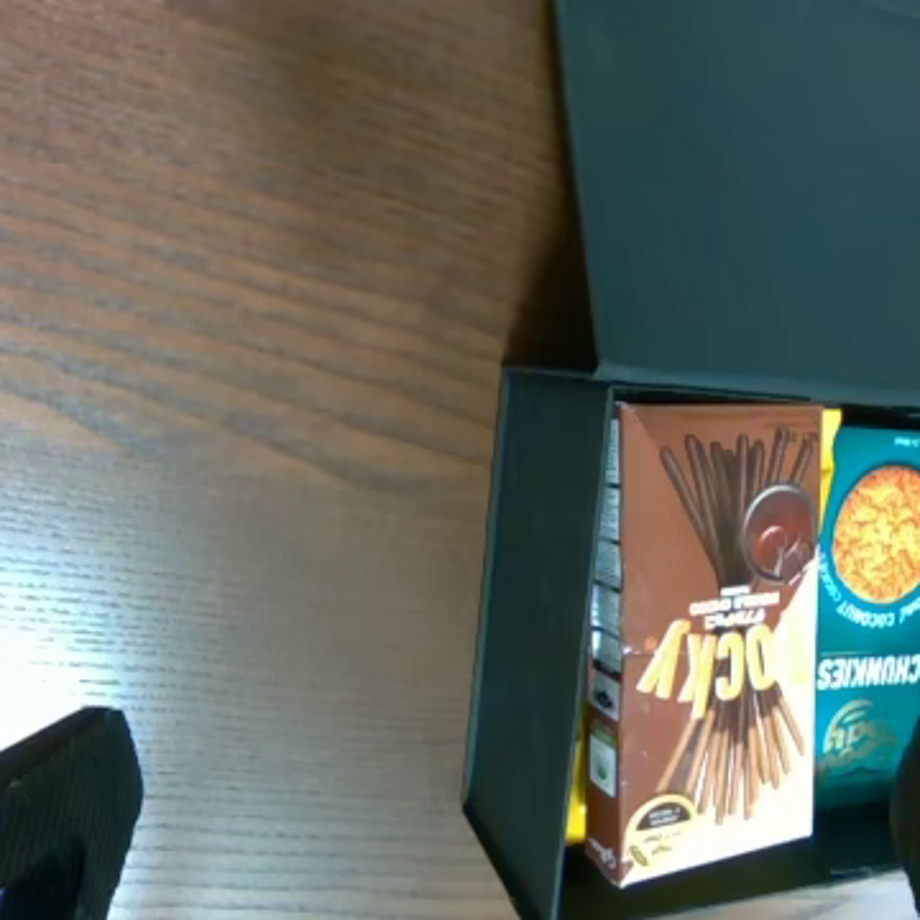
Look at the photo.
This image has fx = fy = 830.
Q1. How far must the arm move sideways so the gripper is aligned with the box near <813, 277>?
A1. I'd say 10.3 cm to the right.

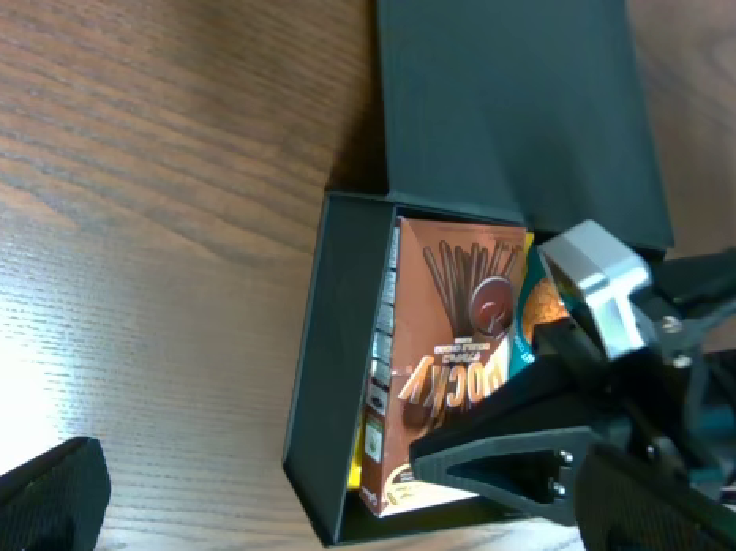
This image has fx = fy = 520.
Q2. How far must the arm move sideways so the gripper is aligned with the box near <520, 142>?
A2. I'd say 9.8 cm to the right.

